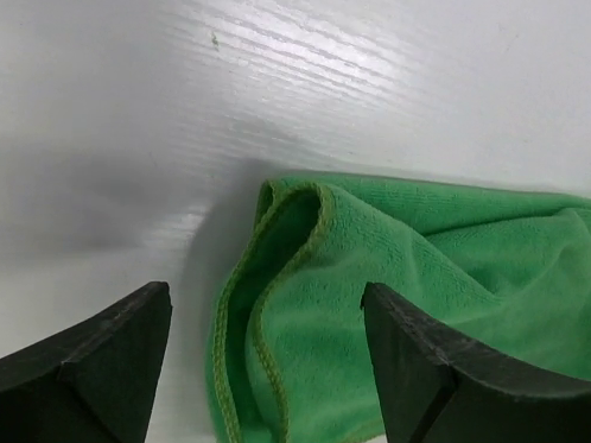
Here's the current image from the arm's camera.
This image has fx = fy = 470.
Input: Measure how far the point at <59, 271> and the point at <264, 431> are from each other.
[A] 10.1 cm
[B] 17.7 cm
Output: A
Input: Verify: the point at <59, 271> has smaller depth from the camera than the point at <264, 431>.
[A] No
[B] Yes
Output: B
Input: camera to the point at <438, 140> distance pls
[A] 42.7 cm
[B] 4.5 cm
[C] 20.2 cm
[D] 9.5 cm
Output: C
